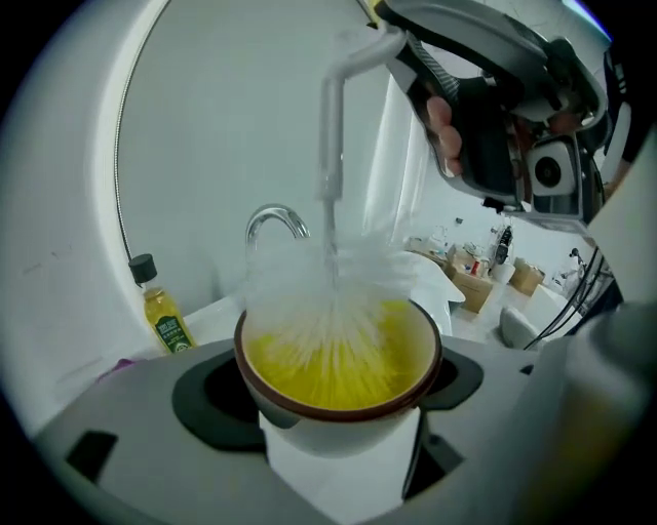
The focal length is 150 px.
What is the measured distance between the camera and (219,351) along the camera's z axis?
0.069 meters

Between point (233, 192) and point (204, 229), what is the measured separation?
0.123 meters

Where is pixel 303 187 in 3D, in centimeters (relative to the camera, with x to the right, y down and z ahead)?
(-9.7, -27.0, 53.0)

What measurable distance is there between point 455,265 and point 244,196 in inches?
104.70

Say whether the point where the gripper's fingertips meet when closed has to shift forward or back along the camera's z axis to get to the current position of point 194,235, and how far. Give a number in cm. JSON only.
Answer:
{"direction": "forward", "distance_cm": 19.7}

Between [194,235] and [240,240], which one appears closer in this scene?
[194,235]

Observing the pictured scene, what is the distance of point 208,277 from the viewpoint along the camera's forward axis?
1.206 feet

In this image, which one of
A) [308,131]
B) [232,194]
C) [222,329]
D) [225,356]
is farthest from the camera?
[308,131]

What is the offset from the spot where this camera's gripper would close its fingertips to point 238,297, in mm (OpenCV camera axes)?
(-222, 34, 218)

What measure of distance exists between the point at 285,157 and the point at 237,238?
0.298m

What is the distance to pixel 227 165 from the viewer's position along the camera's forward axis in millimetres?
314

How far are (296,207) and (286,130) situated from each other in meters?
0.263

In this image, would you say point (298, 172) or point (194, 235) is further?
point (298, 172)

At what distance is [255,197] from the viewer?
0.410 metres

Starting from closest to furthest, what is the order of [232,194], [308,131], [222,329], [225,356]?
[225,356] < [222,329] < [232,194] < [308,131]

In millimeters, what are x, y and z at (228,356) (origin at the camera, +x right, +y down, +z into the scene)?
(-54, 51, 66)

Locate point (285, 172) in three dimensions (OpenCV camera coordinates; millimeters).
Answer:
(-144, -289, 457)

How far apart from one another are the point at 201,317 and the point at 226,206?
0.915 ft

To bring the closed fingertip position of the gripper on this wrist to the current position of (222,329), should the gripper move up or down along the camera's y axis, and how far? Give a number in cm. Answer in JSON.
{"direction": "down", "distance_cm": 9.4}

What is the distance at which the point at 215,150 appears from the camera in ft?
0.897

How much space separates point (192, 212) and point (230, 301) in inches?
9.15

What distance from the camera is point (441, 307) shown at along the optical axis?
505 mm

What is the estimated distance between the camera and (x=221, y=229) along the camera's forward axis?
362mm

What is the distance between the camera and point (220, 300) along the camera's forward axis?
0.985 ft

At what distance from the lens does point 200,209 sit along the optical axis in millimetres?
302

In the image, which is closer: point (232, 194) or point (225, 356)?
point (225, 356)

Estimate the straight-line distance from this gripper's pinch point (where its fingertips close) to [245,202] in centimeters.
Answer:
43.5
